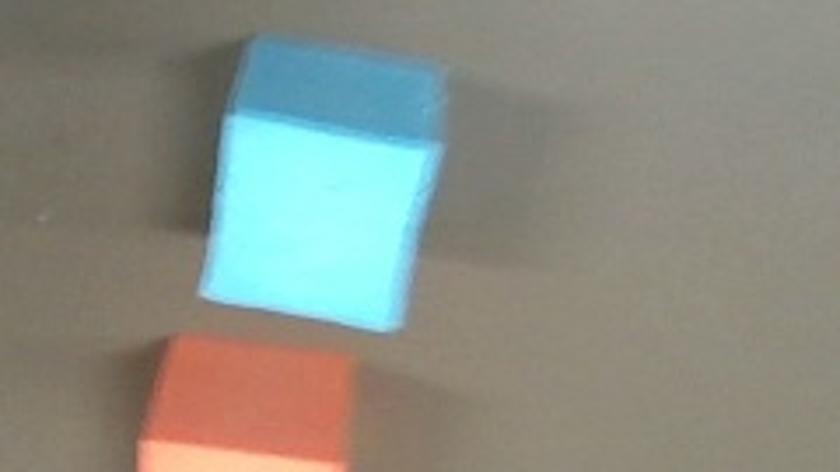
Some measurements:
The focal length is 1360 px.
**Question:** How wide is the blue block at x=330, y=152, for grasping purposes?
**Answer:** 5.8 cm.

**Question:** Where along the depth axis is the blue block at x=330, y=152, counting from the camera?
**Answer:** 37.3 cm.

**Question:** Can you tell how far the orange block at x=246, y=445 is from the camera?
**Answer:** 42.1 cm.

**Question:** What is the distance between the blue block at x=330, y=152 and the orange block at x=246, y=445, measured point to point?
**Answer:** 10.8 cm.

